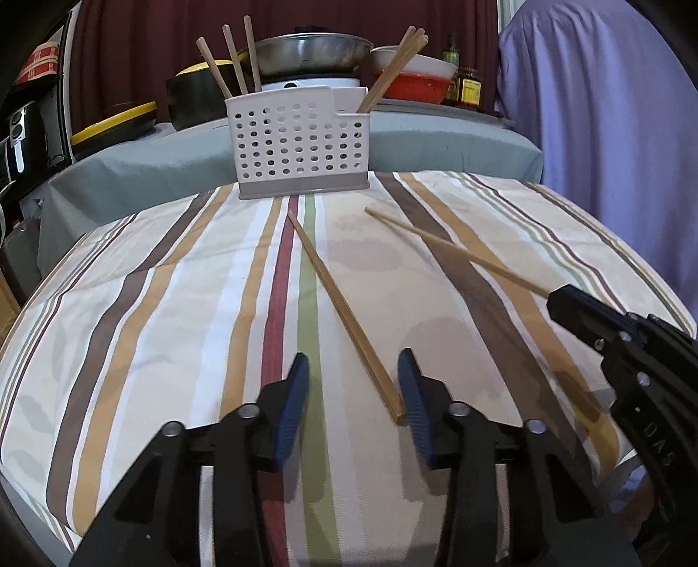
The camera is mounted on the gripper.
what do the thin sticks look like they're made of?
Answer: they look like they're made of wood.
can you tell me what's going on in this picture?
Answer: a black robot gripper is over a table with a striped cloth, where two thin sticks lie in front of a white basket holding more sticks, with cookware and curtains behind.
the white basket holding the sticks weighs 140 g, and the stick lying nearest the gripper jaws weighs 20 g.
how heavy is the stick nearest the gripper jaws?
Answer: 20 g
Need depth of the flat-lying wooden chopstick at [345, 312] from the camera.
Answer: 0.165 m
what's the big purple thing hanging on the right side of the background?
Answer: it looks like a purple curtain.
